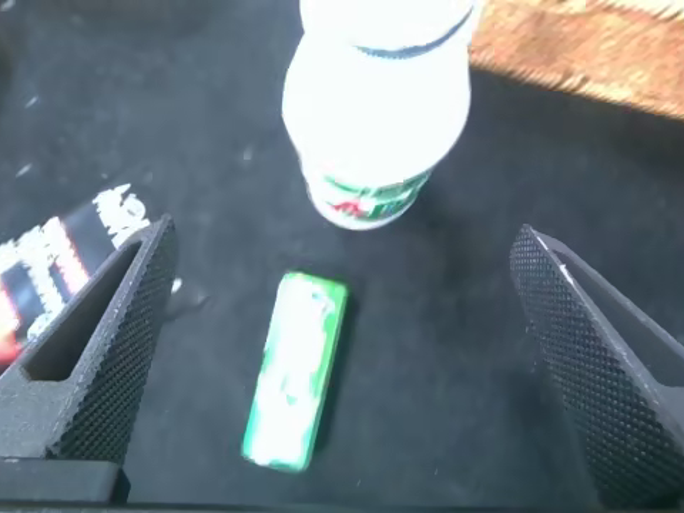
Input: the green gum pack, width
Report lengths in m.
Output: About 0.031 m, judging by the image.
Input: Could you tell me how long the green gum pack is in the real world (m)?
Output: It measures roughly 0.086 m.
